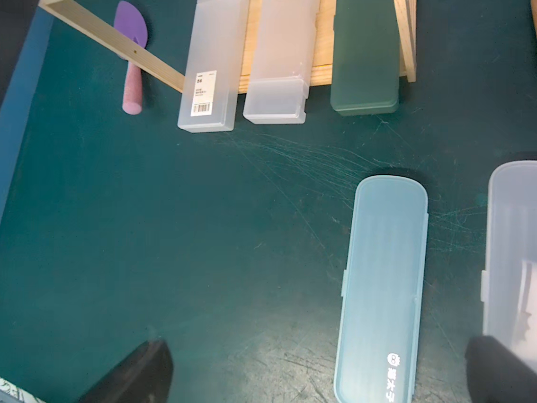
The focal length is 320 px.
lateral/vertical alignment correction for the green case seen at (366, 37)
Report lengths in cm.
right: 5.6 and up: 6.5

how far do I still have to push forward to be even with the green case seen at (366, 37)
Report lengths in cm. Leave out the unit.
30.5

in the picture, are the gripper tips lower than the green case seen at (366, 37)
yes

